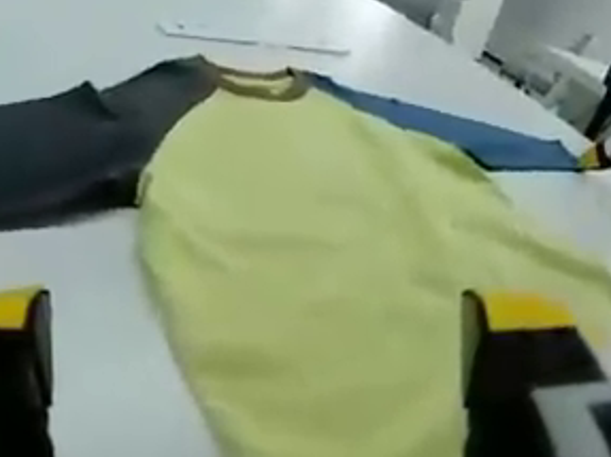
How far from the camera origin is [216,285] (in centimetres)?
24.4

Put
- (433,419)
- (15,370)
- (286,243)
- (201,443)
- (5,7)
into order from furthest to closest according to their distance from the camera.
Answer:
(5,7)
(286,243)
(433,419)
(201,443)
(15,370)

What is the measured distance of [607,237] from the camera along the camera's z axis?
1.473 ft

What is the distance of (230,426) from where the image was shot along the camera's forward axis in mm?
188

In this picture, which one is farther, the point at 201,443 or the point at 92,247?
the point at 92,247

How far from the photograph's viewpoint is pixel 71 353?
7.22 inches

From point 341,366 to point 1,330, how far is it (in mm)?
177

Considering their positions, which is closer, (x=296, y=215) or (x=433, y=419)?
(x=433, y=419)

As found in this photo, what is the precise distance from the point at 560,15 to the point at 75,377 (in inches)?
214.59

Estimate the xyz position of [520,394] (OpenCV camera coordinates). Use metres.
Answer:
(0.040, 0.033, 0.073)

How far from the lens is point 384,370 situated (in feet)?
0.773

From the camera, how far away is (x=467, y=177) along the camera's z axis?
44.1cm

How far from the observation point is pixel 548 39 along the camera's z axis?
4.287 meters

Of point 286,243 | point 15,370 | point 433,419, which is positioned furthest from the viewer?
point 286,243

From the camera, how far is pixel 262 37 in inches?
23.13

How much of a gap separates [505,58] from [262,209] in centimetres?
543.0

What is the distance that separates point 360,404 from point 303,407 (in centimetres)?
3.0

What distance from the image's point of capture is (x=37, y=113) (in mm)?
287

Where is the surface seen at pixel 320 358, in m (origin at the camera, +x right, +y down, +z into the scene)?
(0.009, 0.069, 0.230)

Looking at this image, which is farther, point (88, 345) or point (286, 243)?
point (286, 243)

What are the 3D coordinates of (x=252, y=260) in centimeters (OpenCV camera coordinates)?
(-3.1, 1.9, 26.7)

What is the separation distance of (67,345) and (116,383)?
30 millimetres

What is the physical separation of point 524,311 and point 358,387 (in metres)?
0.141
